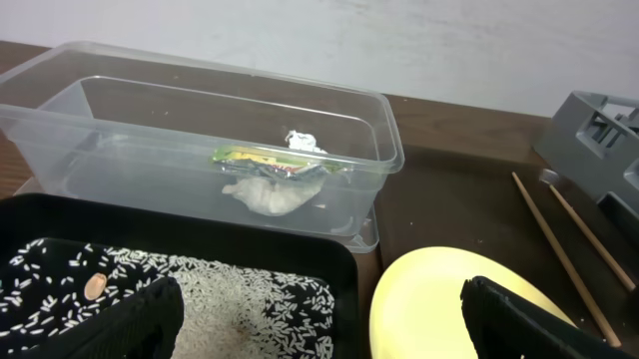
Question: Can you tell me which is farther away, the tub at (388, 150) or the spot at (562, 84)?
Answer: spot at (562, 84)

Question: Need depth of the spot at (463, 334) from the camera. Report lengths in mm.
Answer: 254

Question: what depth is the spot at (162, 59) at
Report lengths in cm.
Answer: 32.8

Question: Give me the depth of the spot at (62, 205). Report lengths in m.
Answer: 0.244

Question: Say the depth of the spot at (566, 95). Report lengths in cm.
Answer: 63.3

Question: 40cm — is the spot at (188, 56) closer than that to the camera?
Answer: no

